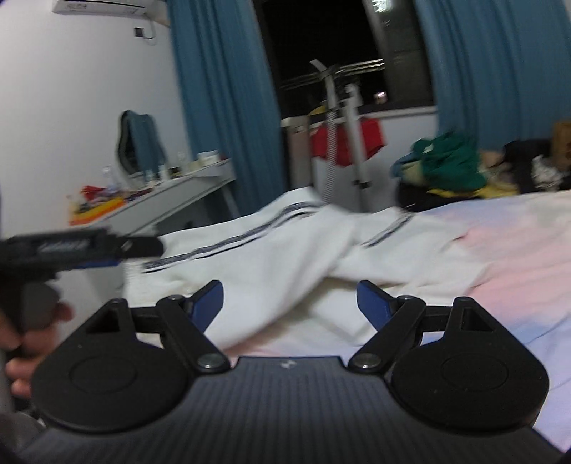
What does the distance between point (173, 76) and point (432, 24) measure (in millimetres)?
1998

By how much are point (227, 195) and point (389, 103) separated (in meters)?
1.38

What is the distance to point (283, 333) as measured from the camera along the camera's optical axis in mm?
349

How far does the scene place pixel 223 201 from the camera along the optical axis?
207.3 cm

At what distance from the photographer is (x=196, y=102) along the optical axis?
1850 mm

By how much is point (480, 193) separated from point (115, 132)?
213.5 centimetres

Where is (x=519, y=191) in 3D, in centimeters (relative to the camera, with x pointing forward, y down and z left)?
(85.5, -15.2, -101.5)

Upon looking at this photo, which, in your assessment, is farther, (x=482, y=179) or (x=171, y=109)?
(x=171, y=109)

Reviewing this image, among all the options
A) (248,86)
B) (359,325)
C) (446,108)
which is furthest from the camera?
(248,86)

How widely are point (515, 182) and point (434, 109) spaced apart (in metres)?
0.76

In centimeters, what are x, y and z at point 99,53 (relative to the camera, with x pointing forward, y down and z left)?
(113.6, -116.4, 130.1)

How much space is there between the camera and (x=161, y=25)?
5.150ft

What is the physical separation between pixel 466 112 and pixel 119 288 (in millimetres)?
2146

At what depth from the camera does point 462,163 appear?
1093 mm

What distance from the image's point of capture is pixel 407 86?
1542mm

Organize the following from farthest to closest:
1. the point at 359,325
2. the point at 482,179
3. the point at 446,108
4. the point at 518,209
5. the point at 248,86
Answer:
the point at 248,86
the point at 446,108
the point at 482,179
the point at 518,209
the point at 359,325

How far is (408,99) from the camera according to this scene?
1.57 meters

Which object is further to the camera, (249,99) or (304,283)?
(249,99)

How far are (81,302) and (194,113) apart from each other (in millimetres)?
1594

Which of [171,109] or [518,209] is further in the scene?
[171,109]

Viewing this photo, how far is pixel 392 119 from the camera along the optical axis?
5.119 ft

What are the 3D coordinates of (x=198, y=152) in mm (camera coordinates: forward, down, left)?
(2001, -595, 762)

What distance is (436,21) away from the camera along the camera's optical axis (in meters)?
1.04
